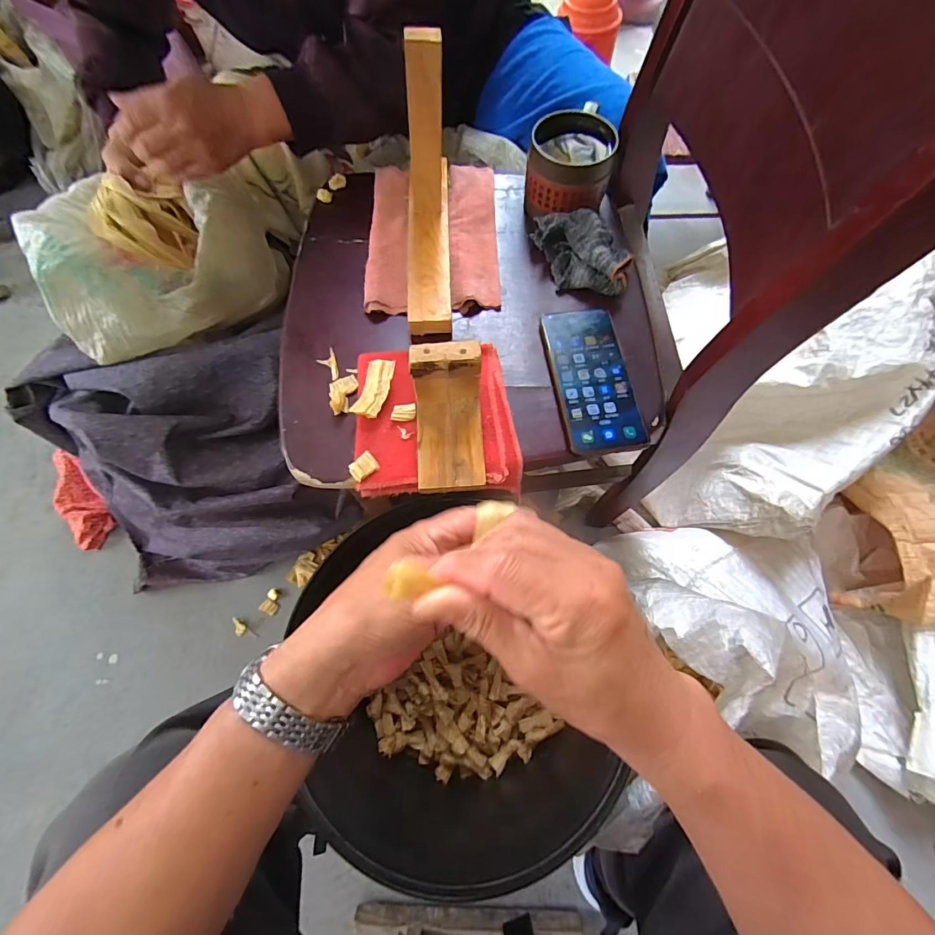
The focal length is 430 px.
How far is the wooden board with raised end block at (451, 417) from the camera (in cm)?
37.4
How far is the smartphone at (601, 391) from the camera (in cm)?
43.1
